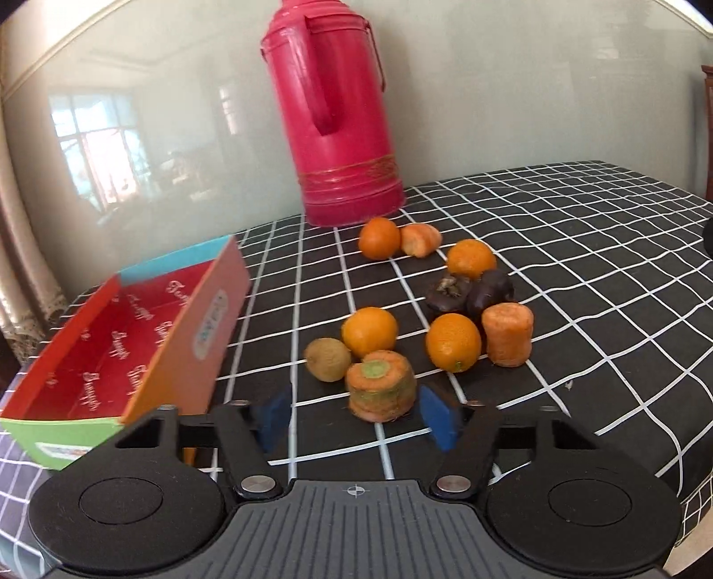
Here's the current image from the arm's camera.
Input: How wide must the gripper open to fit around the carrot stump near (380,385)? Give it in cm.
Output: 3.3 cm.
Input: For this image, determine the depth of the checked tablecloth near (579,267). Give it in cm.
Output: 23.3 cm.
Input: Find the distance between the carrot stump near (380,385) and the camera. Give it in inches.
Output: 6.0 in.
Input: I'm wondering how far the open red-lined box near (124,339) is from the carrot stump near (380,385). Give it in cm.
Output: 29.3 cm.
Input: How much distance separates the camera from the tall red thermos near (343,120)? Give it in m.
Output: 0.352 m.
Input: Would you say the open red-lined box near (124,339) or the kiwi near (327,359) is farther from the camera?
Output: The open red-lined box.
